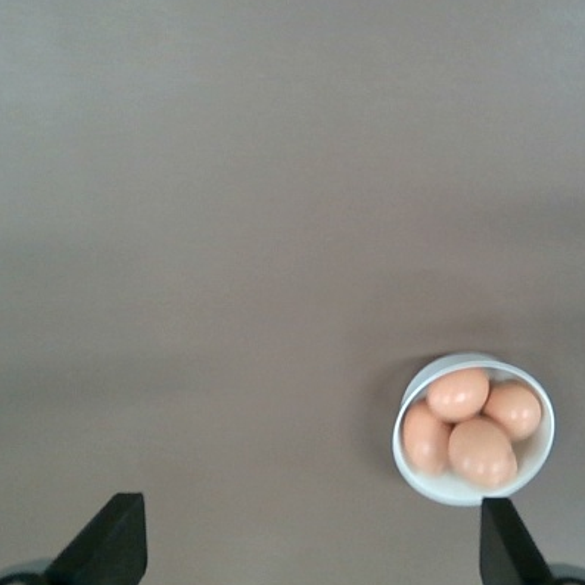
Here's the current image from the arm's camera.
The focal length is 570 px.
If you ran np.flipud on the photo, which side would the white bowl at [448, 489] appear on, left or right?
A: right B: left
A
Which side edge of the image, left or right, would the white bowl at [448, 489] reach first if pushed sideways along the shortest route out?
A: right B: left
A
